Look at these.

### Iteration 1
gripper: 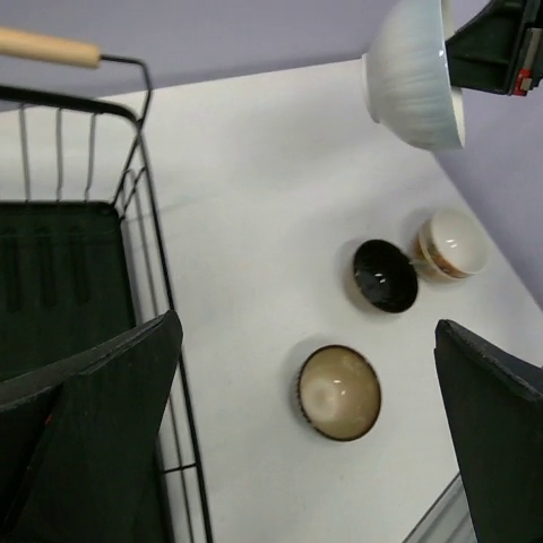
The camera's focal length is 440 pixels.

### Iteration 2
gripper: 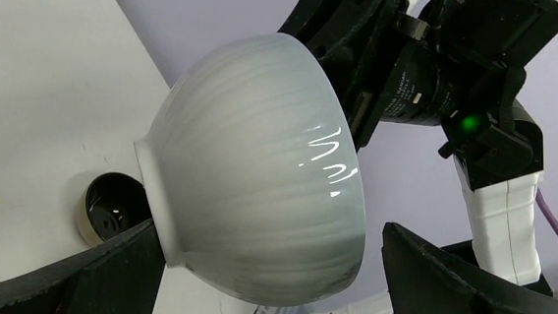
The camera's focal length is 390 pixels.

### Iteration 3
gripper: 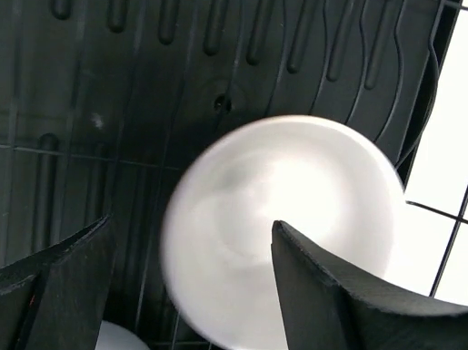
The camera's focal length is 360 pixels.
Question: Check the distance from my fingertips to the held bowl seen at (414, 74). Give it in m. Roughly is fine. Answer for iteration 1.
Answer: Measured at the fingertips, my distance to the held bowl seen at (414, 74) is 0.22 m.

